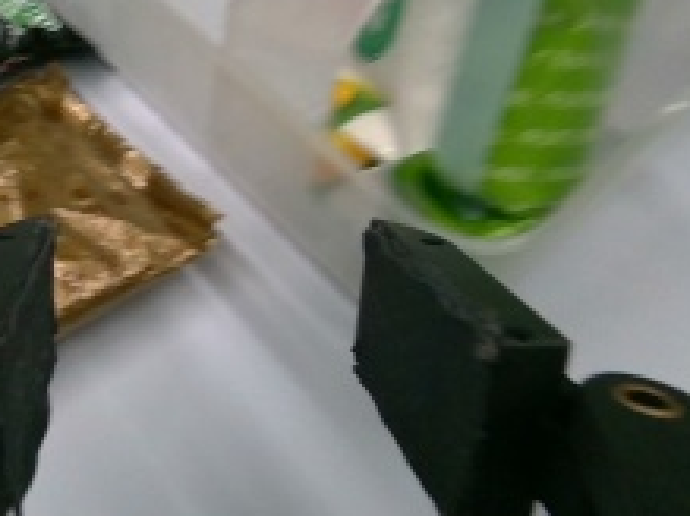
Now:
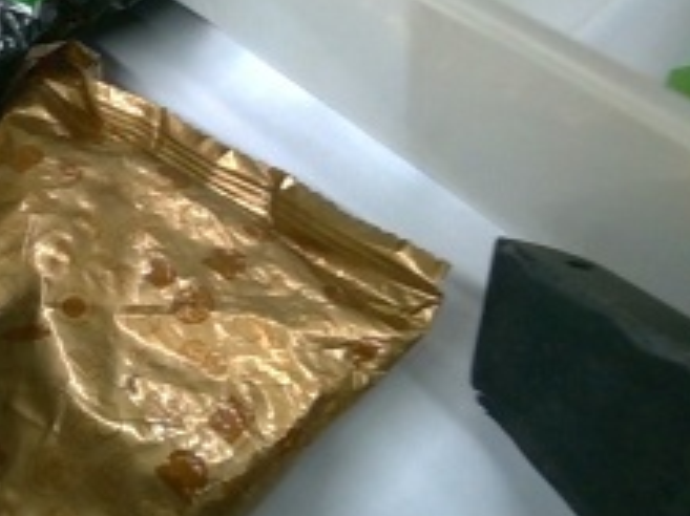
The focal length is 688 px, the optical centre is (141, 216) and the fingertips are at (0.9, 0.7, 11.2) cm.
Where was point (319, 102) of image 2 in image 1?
[168, 127]
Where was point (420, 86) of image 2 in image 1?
[215, 112]
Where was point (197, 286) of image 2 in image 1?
[99, 203]
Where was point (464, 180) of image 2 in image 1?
[231, 167]
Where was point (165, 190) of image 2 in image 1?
[94, 157]
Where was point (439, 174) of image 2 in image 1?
[221, 165]
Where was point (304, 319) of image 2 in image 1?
[150, 231]
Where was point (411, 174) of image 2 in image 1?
[207, 171]
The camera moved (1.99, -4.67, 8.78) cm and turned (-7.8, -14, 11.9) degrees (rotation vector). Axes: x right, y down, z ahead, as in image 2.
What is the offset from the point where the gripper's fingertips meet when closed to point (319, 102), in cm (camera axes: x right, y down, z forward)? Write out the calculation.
Match in image 1: (168, 127)
Lens distortion: small
Without the rotation = (168, 127) rotated by (7.8, 14, -11.9) degrees = (313, 2)
Disparity in y = 2 − 102 = -100 px
Pixels from centre = 2 − 216 = -214 px
Depth = (focal length × move down − pixels from centre × move ahead) ÷ disparity = (688 × (-4.67) − (-214) × 8.78) ÷ (-100) = (-3212.96 − (-1878.92)) ÷ (-100) = -1334.04 ÷ (-100) = 13.3 cm
Right of the camera = (x − centre x) × depth ÷ focal length = (319 − 141) × 13.3 ÷ 688 = 3.4 cm
Down from the camera = (y − centre y) × depth ÷ focal length = (102 − 216) × 13.3 ÷ 688 = -2.2 cm
Offset = (right, down, depth) − fingertips = (3.4, -2.2, 13.3) − (0.9, 0.7, 11.2) = (2.5, -2.9, 2.1) cm
Between the fingers? no
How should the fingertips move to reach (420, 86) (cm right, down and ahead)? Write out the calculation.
Match in image 1: (215, 112)
Lens distortion: small
Without the rotation = (215, 112) rotated by (7.8, 14, -11.9) degrees = (362, -28)
Disparity in y = -28 − 86 = -114 px
Pixels from centre = -28 − 216 = -244 px
Depth = (focal length × move down − pixels from centre × move ahead) ÷ disparity = (688 × (-4.67) − (-244) × 8.78) ÷ (-114) = (-3212.96 − (-2142.32)) ÷ (-114) = -1070.64 ÷ (-114) = 9.4 cm
Right of the camera = (x − centre x) × depth ÷ focal length = (420 − 141) × 9.4 ÷ 688 = 3.8 cm
Down from the camera = (y − centre y) × depth ÷ focal length = (86 − 216) × 9.4 ÷ 688 = -1.8 cm
Offset = (right, down, depth) − fingertips = (3.8, -1.8, 9.4) − (0.9, 0.7, 11.2) = (2.9, -2.5, -1.8) cm
Between the fingers? no
